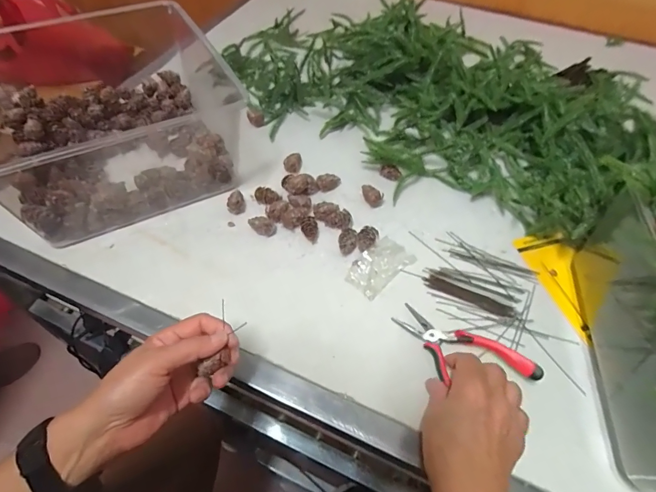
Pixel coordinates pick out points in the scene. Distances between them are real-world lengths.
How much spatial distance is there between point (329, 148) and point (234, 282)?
0.928 ft

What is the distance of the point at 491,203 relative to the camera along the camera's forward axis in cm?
56.9

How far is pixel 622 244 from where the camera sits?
1.696 feet

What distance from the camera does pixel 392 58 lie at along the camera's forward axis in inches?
25.44

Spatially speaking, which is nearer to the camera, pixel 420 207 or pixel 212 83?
pixel 420 207

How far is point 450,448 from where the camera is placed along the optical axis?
0.304 m

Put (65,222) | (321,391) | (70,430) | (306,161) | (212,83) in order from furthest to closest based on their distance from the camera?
(212,83) → (306,161) → (65,222) → (321,391) → (70,430)

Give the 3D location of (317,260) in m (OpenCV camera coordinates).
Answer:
(-0.014, 0.017, 0.485)

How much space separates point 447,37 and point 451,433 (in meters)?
0.626

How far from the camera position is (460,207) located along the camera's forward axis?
0.561m

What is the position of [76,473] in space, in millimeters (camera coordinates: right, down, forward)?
(-184, 166, 268)

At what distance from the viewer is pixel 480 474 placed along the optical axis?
0.289 m

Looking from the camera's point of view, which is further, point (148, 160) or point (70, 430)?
point (148, 160)

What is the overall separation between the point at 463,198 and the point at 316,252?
0.786 ft

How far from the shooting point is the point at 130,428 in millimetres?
282

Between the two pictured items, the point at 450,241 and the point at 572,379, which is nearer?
the point at 572,379

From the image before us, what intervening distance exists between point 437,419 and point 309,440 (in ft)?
0.985

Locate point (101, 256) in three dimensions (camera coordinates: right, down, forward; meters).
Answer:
(-0.283, 0.013, 0.458)

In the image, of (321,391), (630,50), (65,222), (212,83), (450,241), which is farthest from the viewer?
(630,50)

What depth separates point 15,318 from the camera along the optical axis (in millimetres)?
1051

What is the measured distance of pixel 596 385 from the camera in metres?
0.419

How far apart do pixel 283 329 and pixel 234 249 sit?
127 millimetres

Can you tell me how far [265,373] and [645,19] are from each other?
3.704ft
